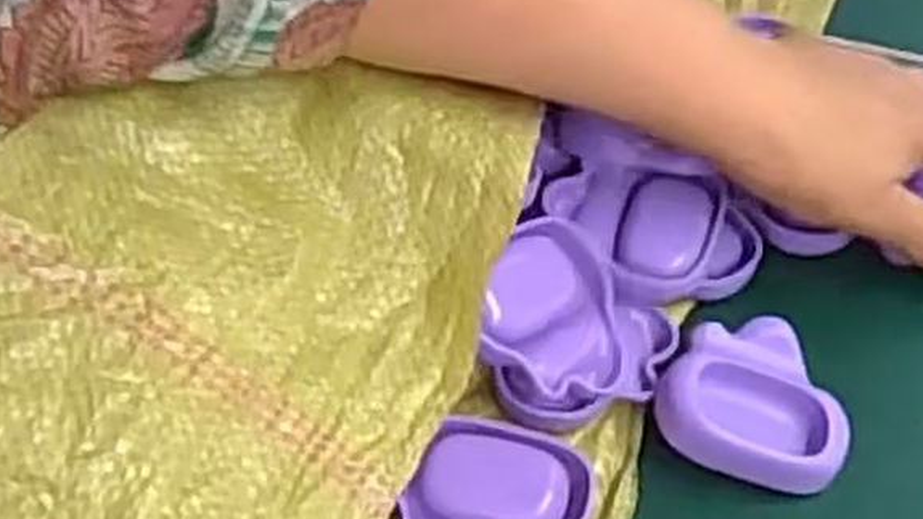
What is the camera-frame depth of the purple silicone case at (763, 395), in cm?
43.3
